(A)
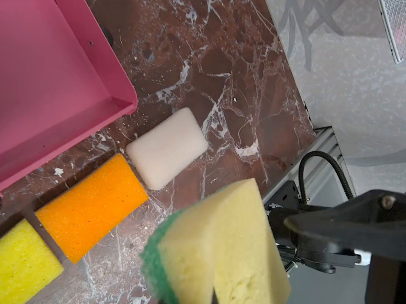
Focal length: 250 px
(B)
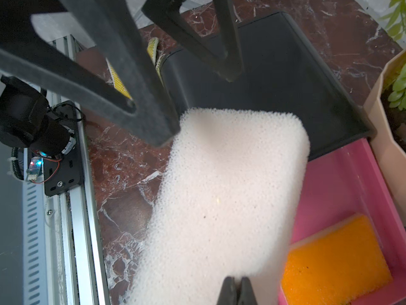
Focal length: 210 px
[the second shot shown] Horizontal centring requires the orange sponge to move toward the left.
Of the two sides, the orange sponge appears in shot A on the left.
